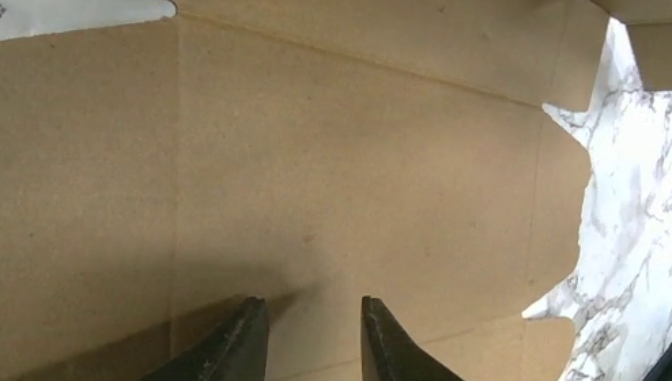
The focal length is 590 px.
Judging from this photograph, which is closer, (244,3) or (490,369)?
(244,3)

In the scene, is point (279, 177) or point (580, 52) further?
point (580, 52)

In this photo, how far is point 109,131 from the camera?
0.121 m

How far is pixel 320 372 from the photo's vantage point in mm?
170

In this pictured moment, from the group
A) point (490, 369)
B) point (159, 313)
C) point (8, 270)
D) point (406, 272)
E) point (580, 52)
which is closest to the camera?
point (8, 270)

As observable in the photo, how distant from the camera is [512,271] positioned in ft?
0.801

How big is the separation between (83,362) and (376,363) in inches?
2.48

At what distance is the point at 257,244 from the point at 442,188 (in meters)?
0.080

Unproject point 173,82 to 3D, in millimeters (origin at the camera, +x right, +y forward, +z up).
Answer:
(-35, 131, 23)

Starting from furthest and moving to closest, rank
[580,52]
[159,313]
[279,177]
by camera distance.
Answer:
[580,52] → [279,177] → [159,313]

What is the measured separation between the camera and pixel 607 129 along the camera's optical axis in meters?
0.307

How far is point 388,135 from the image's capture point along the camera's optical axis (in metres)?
0.181

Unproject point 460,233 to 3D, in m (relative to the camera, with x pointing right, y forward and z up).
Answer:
(0.045, 0.214, -0.016)

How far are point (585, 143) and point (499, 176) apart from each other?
84 millimetres

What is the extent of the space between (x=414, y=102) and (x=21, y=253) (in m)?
0.121

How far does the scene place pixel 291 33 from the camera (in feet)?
0.499

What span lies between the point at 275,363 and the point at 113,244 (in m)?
0.058

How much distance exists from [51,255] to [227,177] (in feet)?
0.143

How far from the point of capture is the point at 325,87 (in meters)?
0.162

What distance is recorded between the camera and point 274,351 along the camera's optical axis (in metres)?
0.157

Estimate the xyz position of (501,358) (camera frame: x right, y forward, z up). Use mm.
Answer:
(70, 245, -71)

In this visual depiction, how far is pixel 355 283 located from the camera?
0.582ft

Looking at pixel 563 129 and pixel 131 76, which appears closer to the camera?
pixel 131 76
